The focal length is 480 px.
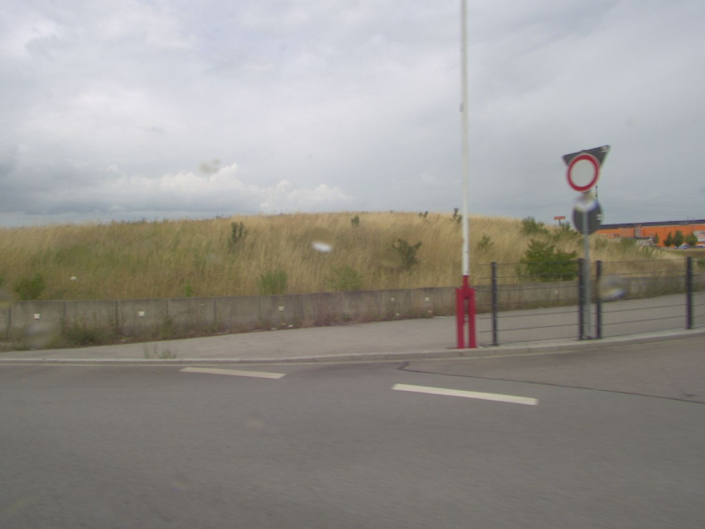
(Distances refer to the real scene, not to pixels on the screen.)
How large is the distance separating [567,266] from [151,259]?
1450 cm

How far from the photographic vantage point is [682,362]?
6783mm

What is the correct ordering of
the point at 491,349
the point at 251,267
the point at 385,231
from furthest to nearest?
the point at 385,231 > the point at 251,267 > the point at 491,349

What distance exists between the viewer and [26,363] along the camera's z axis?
6.89 metres

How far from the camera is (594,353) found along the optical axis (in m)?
7.55

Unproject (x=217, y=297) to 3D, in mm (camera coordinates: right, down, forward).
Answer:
(-3021, 709, 10546)

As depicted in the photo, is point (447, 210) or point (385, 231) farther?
point (447, 210)

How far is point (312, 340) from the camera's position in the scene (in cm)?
870

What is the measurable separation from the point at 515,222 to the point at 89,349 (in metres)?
35.1

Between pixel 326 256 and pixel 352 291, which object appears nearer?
pixel 352 291

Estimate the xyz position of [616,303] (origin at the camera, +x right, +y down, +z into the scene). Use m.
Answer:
(8.34, 1.18, 15.66)

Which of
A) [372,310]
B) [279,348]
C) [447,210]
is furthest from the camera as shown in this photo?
[447,210]

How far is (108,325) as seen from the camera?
29.5 feet

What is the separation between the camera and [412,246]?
64.9 feet

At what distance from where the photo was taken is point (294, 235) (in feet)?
68.0

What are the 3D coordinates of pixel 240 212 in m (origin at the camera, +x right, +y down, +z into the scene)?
(-5.34, -2.38, 22.61)

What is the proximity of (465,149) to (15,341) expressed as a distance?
8.45m

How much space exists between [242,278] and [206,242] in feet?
9.87

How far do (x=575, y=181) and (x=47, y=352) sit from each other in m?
9.21

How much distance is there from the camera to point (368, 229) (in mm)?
21091

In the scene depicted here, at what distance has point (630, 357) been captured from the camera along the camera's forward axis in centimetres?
709

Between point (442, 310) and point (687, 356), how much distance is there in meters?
6.03

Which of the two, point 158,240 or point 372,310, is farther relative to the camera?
point 158,240
